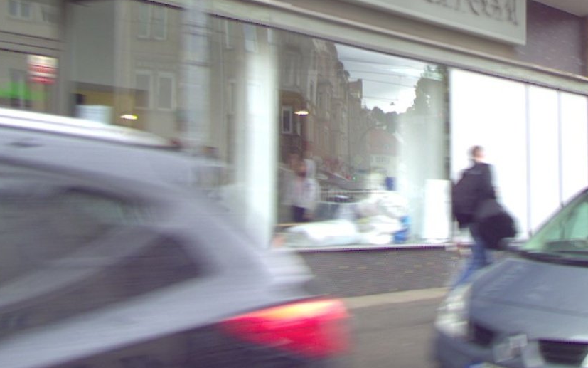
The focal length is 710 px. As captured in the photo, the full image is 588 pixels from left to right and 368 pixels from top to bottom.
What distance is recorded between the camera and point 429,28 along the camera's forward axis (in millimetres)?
9583

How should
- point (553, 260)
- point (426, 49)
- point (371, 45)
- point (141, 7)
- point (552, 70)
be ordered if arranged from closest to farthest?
point (553, 260) → point (141, 7) → point (371, 45) → point (426, 49) → point (552, 70)

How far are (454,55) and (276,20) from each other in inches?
118

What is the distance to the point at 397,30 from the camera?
8814 mm

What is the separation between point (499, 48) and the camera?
1055 centimetres

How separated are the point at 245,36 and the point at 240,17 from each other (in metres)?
0.38

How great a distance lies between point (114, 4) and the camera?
7.94 meters

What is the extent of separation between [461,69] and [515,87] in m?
1.28

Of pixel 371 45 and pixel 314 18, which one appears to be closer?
pixel 314 18

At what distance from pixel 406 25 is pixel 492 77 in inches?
65.3

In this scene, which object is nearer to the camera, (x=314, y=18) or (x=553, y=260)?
(x=553, y=260)

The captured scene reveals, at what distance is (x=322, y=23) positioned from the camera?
8.11 meters

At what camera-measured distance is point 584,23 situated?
39.6 feet

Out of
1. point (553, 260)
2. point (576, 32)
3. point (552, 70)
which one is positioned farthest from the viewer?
point (576, 32)

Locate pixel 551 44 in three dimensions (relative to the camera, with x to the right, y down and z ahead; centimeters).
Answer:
(425, -221, 1137)

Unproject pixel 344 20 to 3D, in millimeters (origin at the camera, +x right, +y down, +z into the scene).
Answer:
(617, -1863, 8330)

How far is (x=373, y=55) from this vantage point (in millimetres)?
10041

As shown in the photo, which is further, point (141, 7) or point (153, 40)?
point (153, 40)

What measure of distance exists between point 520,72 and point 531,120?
74 cm

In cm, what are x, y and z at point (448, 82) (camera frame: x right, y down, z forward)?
(219, -138, 982)

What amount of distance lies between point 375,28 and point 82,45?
3.55 m

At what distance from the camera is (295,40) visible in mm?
9393

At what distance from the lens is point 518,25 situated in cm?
1084
